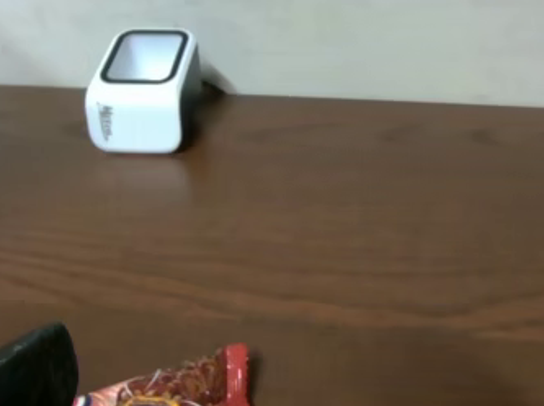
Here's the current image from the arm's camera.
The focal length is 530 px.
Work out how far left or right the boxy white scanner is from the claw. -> I'd say 17.4 centimetres to the left.
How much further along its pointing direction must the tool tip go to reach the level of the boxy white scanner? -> Around 38.7 centimetres to go.
